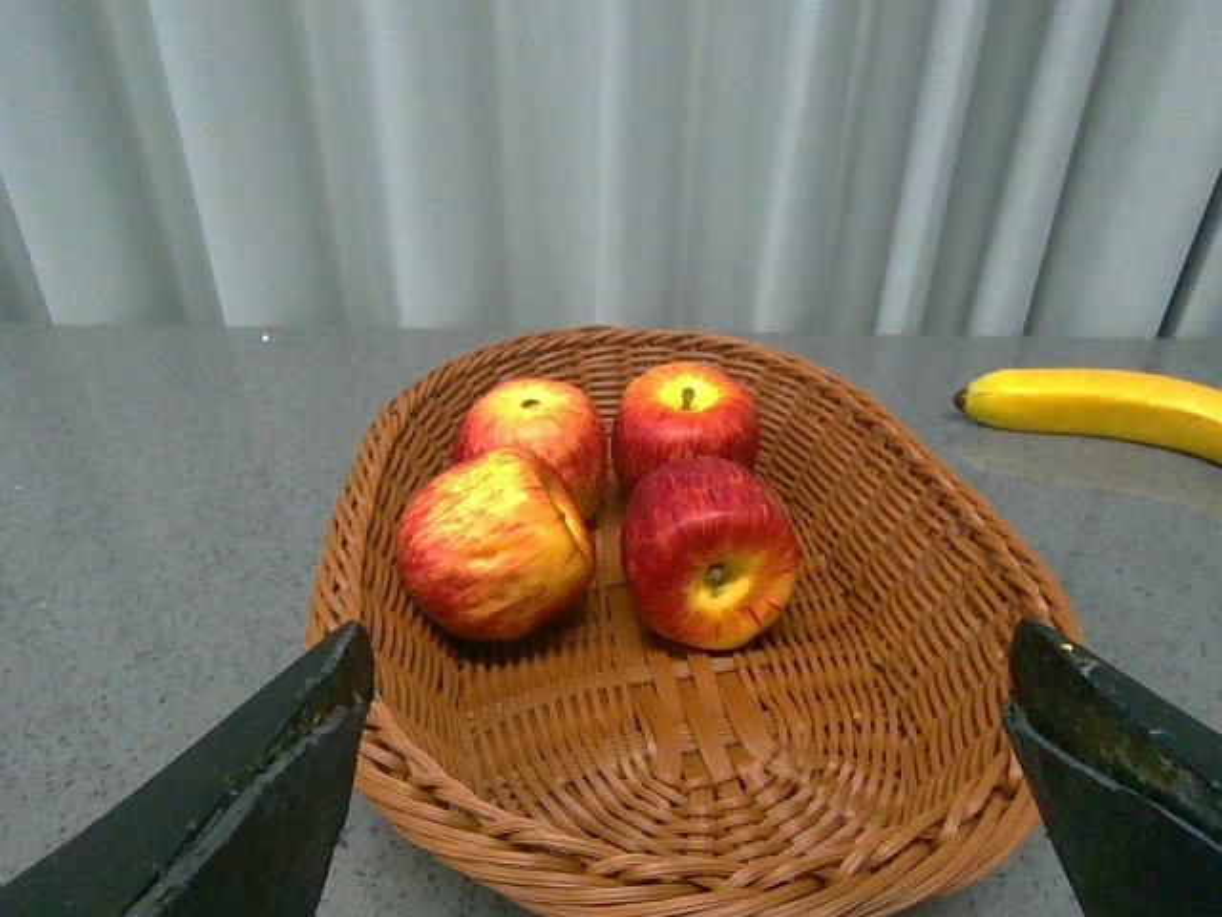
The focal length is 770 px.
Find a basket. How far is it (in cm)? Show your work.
Location: (762, 767)
Opposite edges: (310, 622), (1075, 622)
Size in the image = 1075 - 310 = 765 px
True size ≈ 23.1 cm
Distance = focal length · true size / size in the image = 770 · 23.1 / 765 = 23.3 cm
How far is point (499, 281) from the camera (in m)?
0.643
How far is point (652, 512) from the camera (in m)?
0.273
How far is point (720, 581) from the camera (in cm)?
27.3
